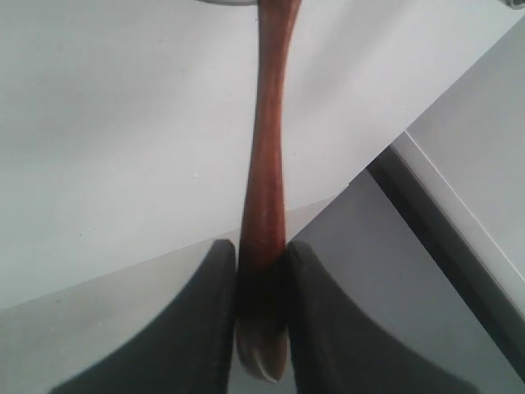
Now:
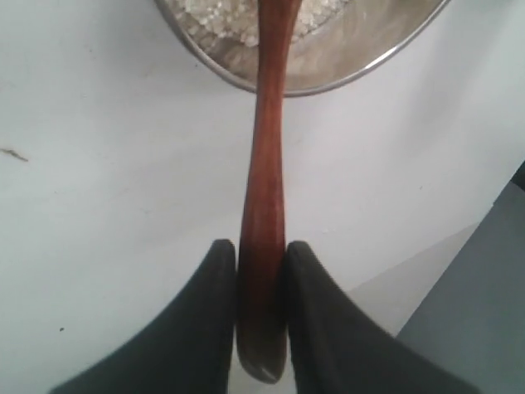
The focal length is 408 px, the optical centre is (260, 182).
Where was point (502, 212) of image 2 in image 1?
[352, 197]
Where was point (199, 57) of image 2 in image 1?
out of view
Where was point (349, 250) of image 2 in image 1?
[213, 199]
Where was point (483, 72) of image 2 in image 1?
[371, 58]
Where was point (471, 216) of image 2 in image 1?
[328, 192]
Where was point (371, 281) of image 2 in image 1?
[228, 234]
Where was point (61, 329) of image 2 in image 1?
out of view
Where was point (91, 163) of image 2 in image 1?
out of view
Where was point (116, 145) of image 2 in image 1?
out of view
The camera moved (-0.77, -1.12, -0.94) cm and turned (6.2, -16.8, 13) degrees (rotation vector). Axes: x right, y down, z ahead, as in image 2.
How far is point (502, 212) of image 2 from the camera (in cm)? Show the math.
Same point in image 1: (352, 197)
Lens distortion: small
Without the rotation = (352, 197) rotated by (-6.2, 16.8, -13) degrees = (498, 207)
Disparity in y = 207 - 212 = -5 px, too small to triangulate
Estimated depth ≈ 102.6 cm
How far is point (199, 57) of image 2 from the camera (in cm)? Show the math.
Same point in image 1: out of view, so can't triangulate
Estimated depth ≈ 12.2 cm
